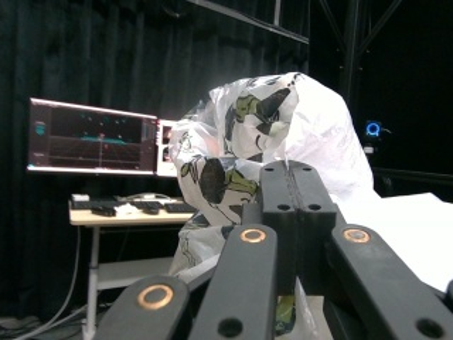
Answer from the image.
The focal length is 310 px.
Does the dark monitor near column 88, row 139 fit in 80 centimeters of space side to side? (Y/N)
Y
